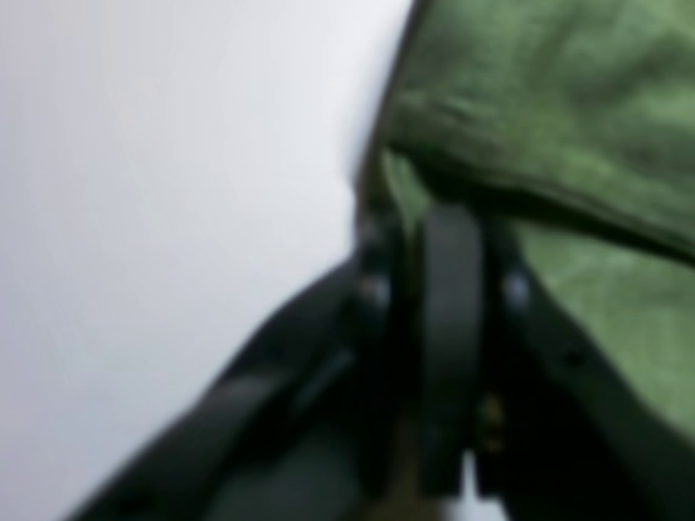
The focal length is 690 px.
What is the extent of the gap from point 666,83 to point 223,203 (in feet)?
0.27

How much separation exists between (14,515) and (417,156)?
0.09 metres

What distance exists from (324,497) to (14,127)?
0.08 meters

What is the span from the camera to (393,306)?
0.10 meters

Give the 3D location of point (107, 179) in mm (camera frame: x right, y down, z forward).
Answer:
(-39, -13, 118)

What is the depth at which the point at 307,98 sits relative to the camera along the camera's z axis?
0.12 metres

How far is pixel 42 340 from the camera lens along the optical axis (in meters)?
0.11

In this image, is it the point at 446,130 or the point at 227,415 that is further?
the point at 446,130

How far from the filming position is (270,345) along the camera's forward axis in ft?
0.29

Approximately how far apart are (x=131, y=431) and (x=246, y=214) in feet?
0.13

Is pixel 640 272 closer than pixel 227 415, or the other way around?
pixel 227 415

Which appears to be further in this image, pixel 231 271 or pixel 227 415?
pixel 231 271

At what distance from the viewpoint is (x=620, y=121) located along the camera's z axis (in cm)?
12.1

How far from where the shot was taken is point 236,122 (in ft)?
0.40

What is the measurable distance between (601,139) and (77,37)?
9.2 cm

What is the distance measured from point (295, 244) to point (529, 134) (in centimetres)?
4.5

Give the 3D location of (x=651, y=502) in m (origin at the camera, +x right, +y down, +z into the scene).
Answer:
(0.028, 0.022, 0.060)

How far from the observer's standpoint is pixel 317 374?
0.09m

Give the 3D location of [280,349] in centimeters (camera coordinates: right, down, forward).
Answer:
(-0.8, 1.1, 8.7)

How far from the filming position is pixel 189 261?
0.12m

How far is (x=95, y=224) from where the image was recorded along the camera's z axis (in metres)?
0.12
